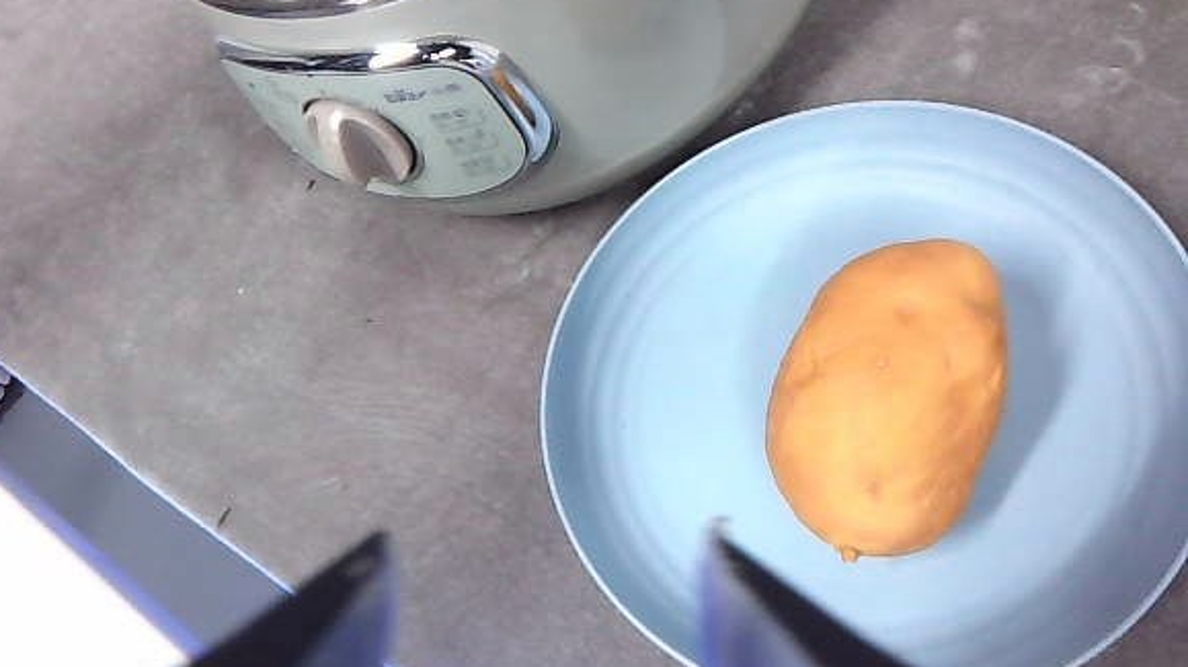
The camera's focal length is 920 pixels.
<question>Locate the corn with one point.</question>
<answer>Not in view</answer>
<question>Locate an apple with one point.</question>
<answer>Not in this picture</answer>
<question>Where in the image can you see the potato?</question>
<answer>[887, 397]</answer>
